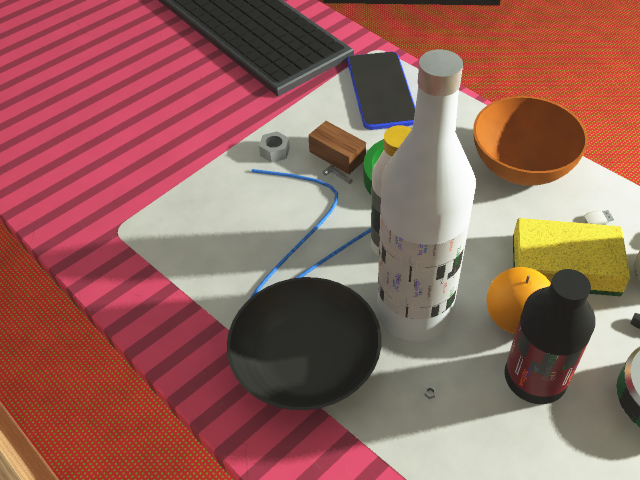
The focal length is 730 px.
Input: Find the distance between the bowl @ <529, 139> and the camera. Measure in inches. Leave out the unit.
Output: 34.1
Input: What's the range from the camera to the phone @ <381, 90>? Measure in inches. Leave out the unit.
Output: 36.7
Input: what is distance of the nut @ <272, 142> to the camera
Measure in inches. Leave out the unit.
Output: 34.7
